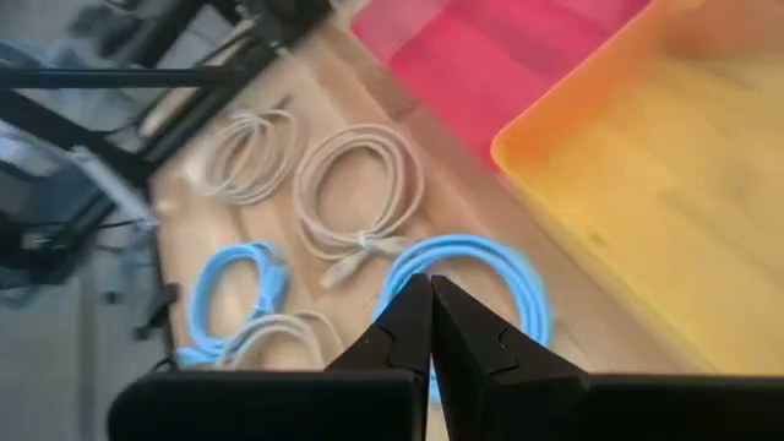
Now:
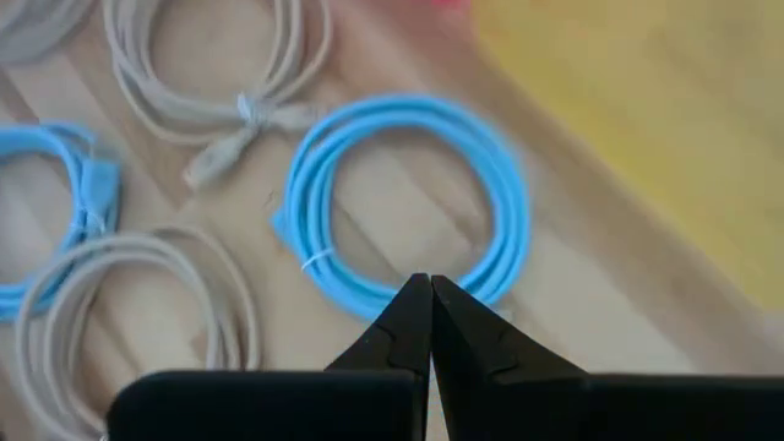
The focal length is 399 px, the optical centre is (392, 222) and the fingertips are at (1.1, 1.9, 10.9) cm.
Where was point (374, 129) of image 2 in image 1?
[444, 256]
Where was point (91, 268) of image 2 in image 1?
[259, 334]
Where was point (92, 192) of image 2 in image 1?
[270, 286]
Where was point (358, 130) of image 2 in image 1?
[433, 255]
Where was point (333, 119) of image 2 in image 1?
[417, 247]
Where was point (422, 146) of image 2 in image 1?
[478, 270]
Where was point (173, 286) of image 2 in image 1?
[304, 354]
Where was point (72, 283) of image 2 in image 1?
[249, 343]
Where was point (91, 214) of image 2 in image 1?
[266, 299]
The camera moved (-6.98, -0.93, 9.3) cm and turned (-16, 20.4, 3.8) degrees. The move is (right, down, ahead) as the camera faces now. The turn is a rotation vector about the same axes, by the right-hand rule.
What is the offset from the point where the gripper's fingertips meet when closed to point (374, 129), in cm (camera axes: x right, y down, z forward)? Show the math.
Match in image 1: (444, 256)
Lens distortion: small
Without the rotation = (444, 256) rotated by (16, -20.4, -3.8) degrees = (297, 143)
Disparity in x = 297 - 374 = -77 px
Pixels from centre = 297 - 392 = -95 px
Depth = (focal length * move right - pixels from centre * move ahead) / disparity = (399 * (-6.98) - (-95) * 9.3) / (-77) = (-2785.02 - (-883.5)) / (-77) = -1901.52 / (-77) = 24.7 cm
Right of the camera = (x - centre x) * depth / focal length = (374 - 392) * 24.7 / 399 = -1.1 cm
Down from the camera = (y - centre y) * depth / focal length = (129 - 222) * 24.7 / 399 = -5.8 cm
Offset = (right, down, depth) - fingertips = (-1.1, -5.8, 24.7) - (1.1, 1.9, 10.9) = (-2.2, -7.7, 13.8) cm
Between the fingers? no
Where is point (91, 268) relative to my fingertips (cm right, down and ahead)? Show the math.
Match in image 1: (259, 334)
Lens distortion: small
Without the rotation = (259, 334) rotated by (16, -20.4, -3.8) degrees = (88, 245)
Disparity in y = 245 - 268 = -23 px
Pixels from centre = 245 - 222 = 23 px
Depth = (focal length * move down - pixels from centre * move ahead) / disparity = (399 * (-0.93) - 23 * 9.3) / (-23) = (-371.07 - 213.9) / (-23) = -584.97 / (-23) = 25.4 cm
Right of the camera: about -19.4 cm
Down from the camera: about 3.0 cm
Offset = (right, down, depth) - fingertips = (-19.4, 3.0, 25.4) - (1.1, 1.9, 10.9) = (-20.5, 1.1, 14.5) cm
Between the fingers? no
